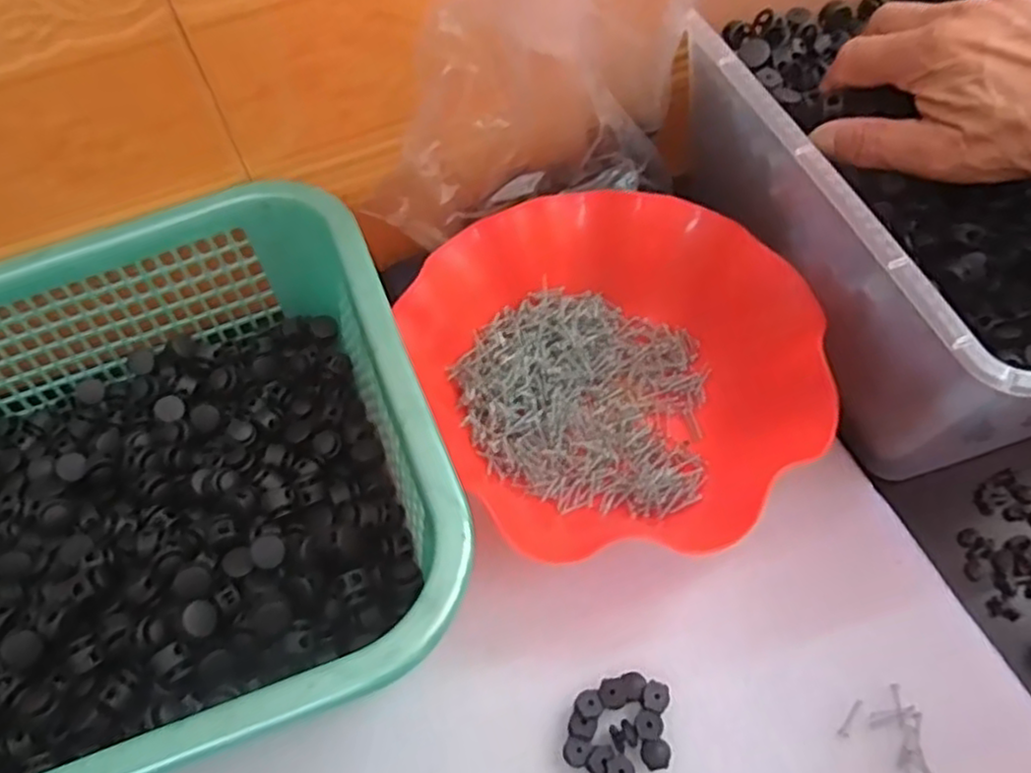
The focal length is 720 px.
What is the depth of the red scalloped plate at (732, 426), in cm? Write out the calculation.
Edge pixels: (414, 374), (831, 374)
Actual size ≈ 23.0 cm
Size in the image = 831 − 414 = 417 px
Distance from the camera = focal length × actual size ÷ size in the image = 720 × 23.0 ÷ 417 = 39.7 cm
